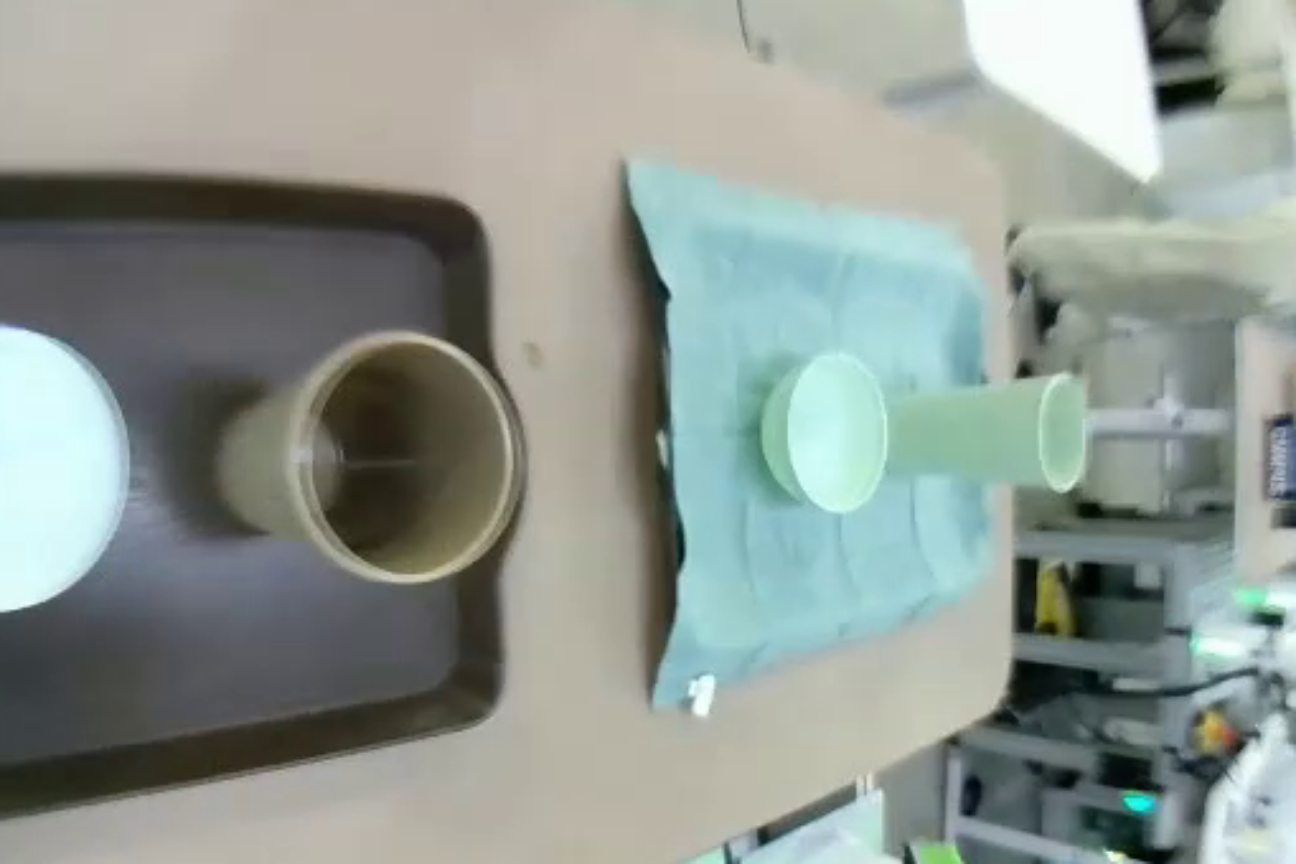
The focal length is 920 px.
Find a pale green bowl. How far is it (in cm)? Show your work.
Pixel: (827, 407)
Opposite edges: (825, 354), (825, 509)
Size in the image = 509 − 354 = 155 px
True size ≈ 11.0 cm
Distance from the camera = focal length × true size / size in the image = 920 × 11.0 / 155 = 65.3 cm
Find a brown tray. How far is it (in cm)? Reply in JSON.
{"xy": [212, 654], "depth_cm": 40.4}
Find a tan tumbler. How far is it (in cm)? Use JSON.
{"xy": [382, 458], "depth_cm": 42.4}
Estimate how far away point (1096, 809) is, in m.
2.991
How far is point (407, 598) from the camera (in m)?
0.482
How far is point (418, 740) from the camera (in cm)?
49.5
